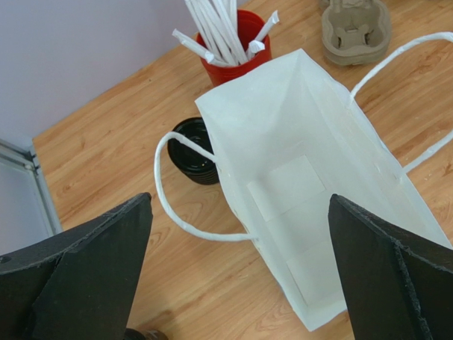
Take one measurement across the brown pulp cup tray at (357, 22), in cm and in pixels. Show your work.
Actual size ~ 10.4 cm
Edges: (322, 24), (389, 17)
Apparent size = sqrt((389 - 322)**2 + (24 - 17)**2) = 67 px
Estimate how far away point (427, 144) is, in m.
0.507
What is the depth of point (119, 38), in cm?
58.9
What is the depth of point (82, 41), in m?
0.558
